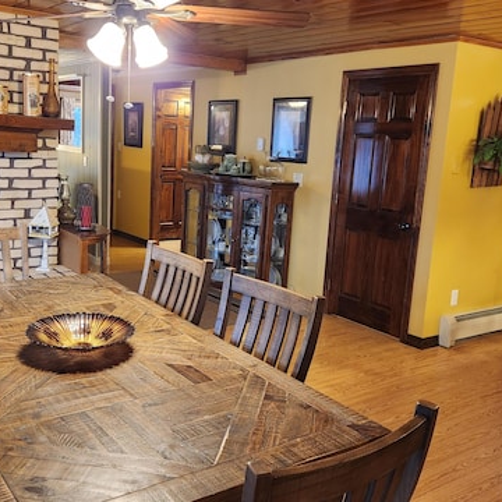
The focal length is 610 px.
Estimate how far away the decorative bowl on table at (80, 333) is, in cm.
211.9
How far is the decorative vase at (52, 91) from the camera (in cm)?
412.1
